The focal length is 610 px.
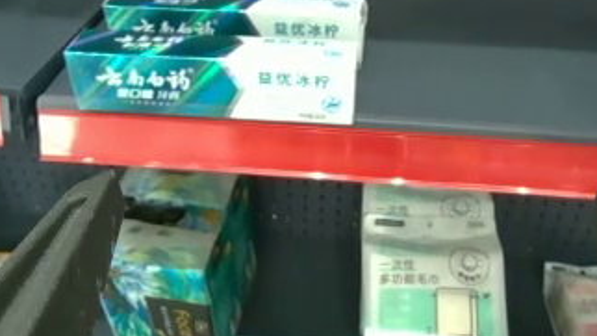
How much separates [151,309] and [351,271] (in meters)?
0.313

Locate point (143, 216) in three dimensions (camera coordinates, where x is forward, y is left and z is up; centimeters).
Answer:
(65.5, 16.5, -5.4)

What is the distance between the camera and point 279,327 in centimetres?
77.3

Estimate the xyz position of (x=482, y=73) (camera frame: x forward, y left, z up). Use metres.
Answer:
(0.507, -0.154, 0.077)

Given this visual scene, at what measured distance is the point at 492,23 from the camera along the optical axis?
0.584 meters

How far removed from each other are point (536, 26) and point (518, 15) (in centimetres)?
2.6

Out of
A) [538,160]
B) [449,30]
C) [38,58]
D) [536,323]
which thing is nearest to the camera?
[538,160]

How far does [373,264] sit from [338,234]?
0.177 m

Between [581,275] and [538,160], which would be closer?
[538,160]

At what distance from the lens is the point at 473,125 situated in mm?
439

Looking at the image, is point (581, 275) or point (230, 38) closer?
point (230, 38)

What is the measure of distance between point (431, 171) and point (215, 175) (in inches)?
13.24

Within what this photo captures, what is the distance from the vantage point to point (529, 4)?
61.9cm

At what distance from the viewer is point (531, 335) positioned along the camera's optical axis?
0.774m

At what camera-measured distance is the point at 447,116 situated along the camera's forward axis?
45.0cm

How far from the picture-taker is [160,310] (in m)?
0.650

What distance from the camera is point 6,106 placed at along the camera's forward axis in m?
0.461

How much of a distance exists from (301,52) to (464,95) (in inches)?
5.36

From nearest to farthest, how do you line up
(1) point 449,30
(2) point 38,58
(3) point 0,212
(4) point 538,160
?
1. (4) point 538,160
2. (2) point 38,58
3. (1) point 449,30
4. (3) point 0,212

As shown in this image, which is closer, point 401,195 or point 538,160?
point 538,160

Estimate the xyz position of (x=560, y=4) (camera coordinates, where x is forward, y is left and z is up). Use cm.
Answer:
(61.9, -26.5, 16.3)

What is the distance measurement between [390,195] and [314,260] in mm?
159

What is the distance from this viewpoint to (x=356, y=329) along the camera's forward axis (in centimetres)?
77.2
